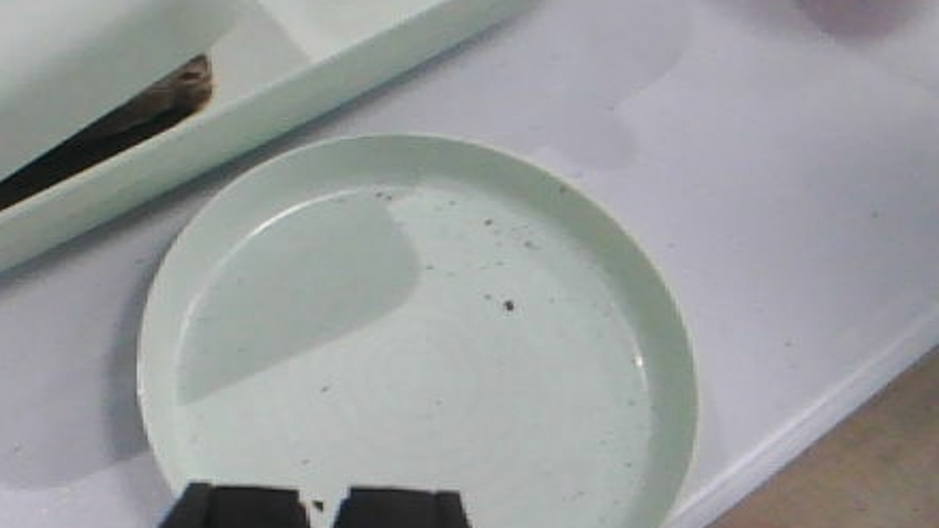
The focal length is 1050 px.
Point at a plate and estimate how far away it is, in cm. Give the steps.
Location: (416, 313)
Edges: (168, 256), (692, 453)
Span in pixels = √((692 - 168)² + (453 - 256)²) = 560 px
Real span ≈ 18.5 cm
Distance = focal length × real span / span in pixels = 1050 × 18.5 / 560 = 34.7 cm
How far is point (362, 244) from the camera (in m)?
0.38
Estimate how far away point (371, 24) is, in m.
0.36
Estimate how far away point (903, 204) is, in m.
0.41
